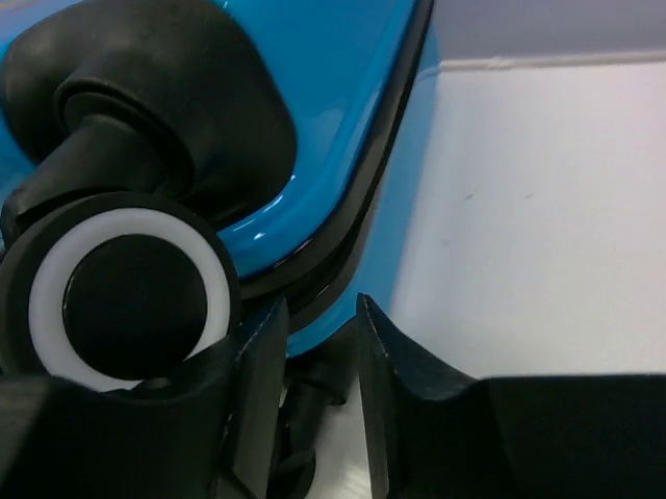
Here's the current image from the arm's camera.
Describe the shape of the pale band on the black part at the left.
It is a round ring.
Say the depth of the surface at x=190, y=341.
Around 0.107 m
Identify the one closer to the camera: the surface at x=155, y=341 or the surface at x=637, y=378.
The surface at x=637, y=378
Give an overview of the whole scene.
A glossy blue object with black parts, including a round one with a white ring, fills the left side of the view. It rests on a plain, pale surface that takes up much of the right side. Two dark gripper fingers reach in from the bottom edge.
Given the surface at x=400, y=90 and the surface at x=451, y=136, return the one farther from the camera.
The surface at x=451, y=136
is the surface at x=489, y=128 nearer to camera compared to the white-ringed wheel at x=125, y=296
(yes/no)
No
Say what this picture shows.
The picture shows a close-up of a shiny blue and black object on a pale surface, with dark gripper fingers in front of it.
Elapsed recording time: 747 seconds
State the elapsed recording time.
The elapsed recording time is 747 seconds.
